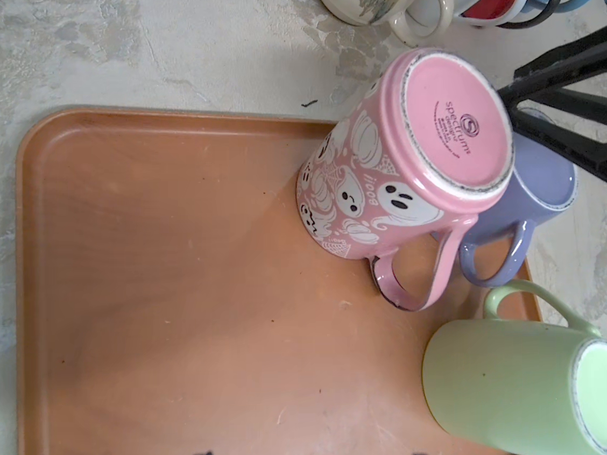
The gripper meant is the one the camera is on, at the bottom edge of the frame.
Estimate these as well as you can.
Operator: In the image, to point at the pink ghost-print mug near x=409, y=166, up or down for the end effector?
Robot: up
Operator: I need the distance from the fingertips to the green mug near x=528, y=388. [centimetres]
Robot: 16.9 centimetres
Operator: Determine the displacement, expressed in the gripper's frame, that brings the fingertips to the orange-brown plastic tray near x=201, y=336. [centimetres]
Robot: left 6.5 centimetres / down 6.4 centimetres / forward 11.1 centimetres
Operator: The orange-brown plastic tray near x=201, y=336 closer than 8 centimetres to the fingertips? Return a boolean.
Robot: false
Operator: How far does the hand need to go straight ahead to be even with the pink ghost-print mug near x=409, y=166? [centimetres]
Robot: 10.1 centimetres
